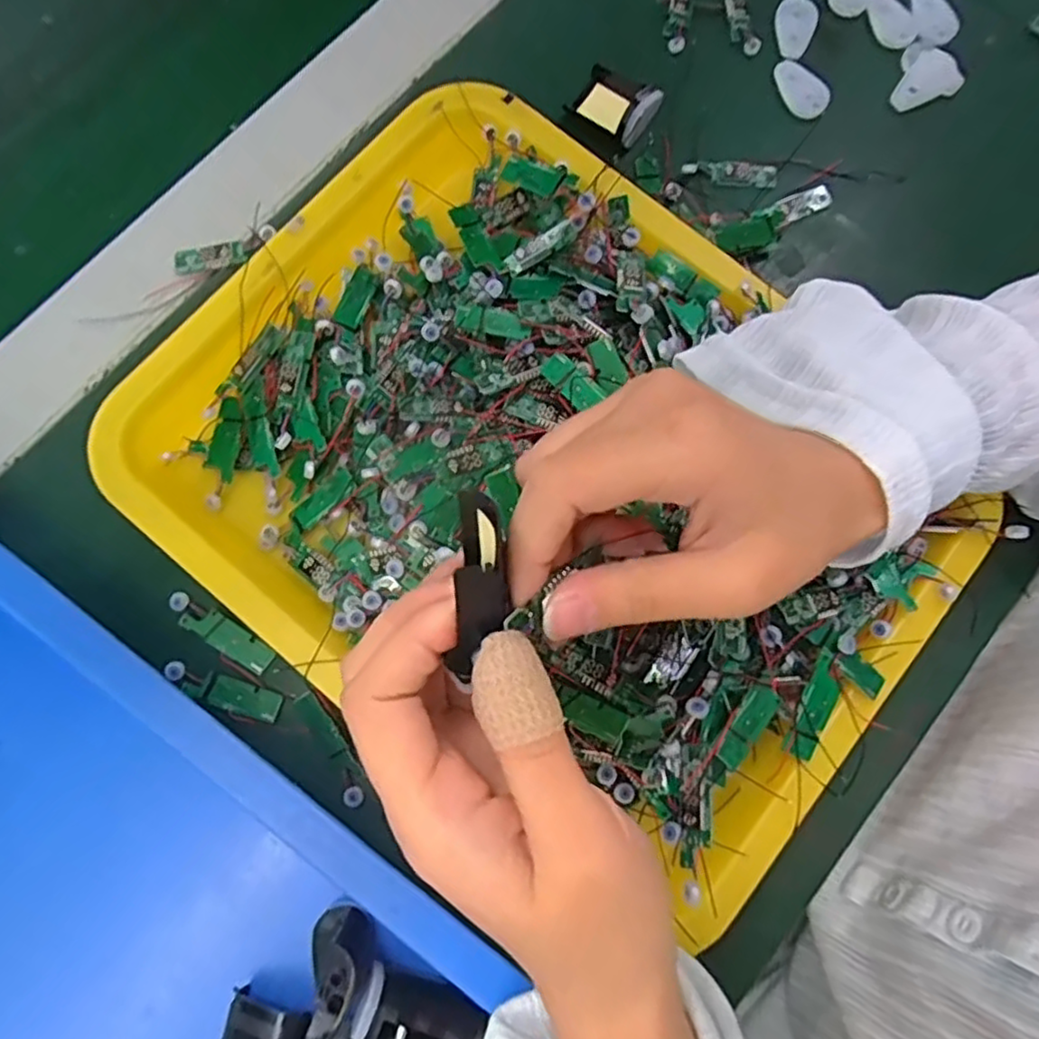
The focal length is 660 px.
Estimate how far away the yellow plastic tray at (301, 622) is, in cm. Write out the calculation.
Edges: (247, 259), (865, 733)
Physical span ~ 33.9 cm
Span in the image = sqrt((865 - 247)**2 + (733 - 259)**2) = 779 px
Depth = focal length * physical span / span in the image = 660 * 33.9 / 779 = 28.7 cm
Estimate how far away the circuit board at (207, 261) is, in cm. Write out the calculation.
Edges: (173, 267), (249, 253)
Physical span ~ 3.8 cm
Span in the image = sqrt((249 - 173)**2 + (267 - 253)**2) = 77 px
Depth = focal length * physical span / span in the image = 660 * 3.8 / 77 = 32.6 cm
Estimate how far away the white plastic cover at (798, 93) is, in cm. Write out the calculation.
Edges: (774, 67), (823, 112)
Physical span ~ 3.6 cm
Span in the image = sqrt((823 - 774)**2 + (112 - 67)**2) = 67 px
Depth = focal length * physical span / span in the image = 660 * 3.6 / 67 = 35.5 cm
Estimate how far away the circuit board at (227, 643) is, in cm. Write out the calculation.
Edges: (184, 612), (267, 669)
Physical span ~ 4.5 cm
Span in the image = sqrt((267 - 184)**2 + (669 - 612)**2) = 101 px
Depth = focal length * physical span / span in the image = 660 * 4.5 / 101 = 29.4 cm
